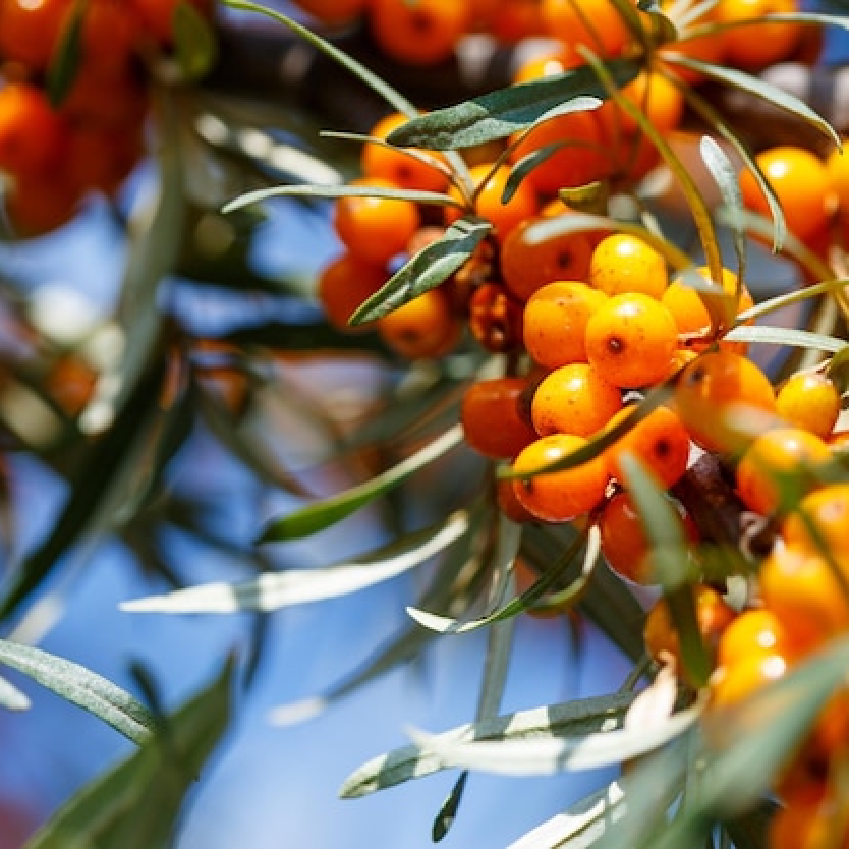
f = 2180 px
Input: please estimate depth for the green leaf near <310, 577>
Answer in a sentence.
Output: That's 18.5 centimetres.
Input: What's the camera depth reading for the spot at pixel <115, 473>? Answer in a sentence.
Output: It's roughly 22.4 centimetres from the lens.
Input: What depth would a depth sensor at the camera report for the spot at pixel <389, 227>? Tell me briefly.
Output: Maybe 19.7 centimetres.
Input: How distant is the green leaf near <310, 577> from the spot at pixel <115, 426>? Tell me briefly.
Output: ~5.2 centimetres
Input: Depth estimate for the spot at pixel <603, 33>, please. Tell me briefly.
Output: Approximately 19.6 centimetres.
